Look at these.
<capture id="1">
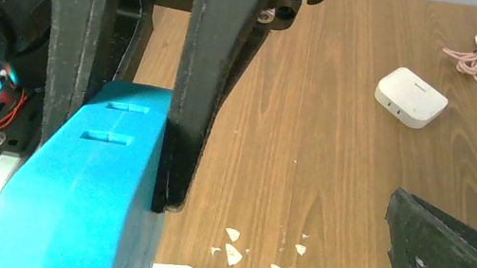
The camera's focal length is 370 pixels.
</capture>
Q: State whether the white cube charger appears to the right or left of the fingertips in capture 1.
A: right
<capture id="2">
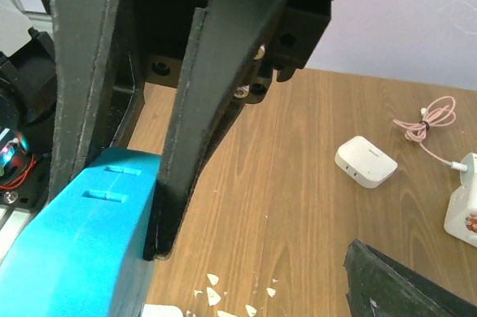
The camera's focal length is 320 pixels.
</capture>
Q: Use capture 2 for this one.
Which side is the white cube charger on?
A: right
